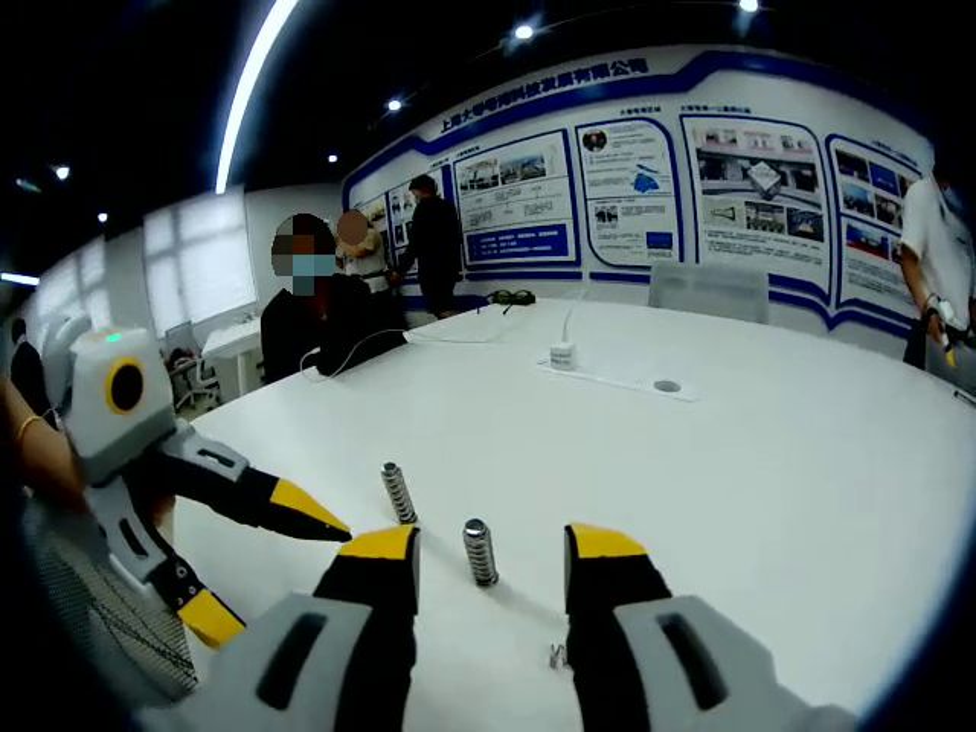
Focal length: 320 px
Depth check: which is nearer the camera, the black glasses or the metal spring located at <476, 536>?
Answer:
metal spring
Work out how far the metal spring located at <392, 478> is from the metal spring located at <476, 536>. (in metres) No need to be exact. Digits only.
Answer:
0.09
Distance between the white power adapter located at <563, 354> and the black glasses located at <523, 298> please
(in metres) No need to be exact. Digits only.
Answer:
0.62
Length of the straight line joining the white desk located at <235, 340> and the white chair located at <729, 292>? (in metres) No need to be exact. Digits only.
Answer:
2.40
